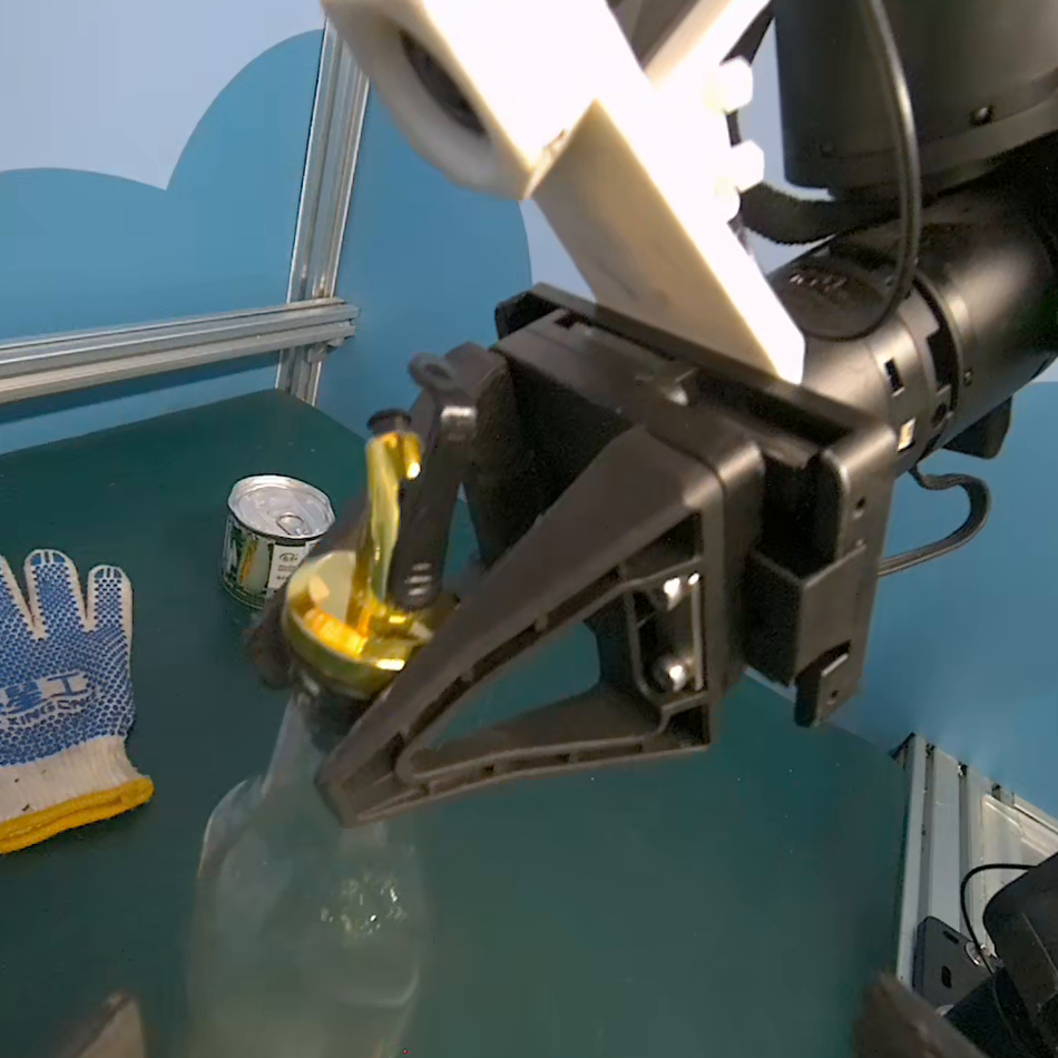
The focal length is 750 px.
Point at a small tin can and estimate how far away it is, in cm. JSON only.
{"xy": [274, 538], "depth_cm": 49.7}
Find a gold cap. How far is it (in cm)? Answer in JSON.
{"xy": [356, 620], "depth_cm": 12.8}
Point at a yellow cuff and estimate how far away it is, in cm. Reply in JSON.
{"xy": [69, 814], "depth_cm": 35.7}
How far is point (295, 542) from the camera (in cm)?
50.1
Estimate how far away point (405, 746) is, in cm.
12.1
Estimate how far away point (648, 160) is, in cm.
9.6
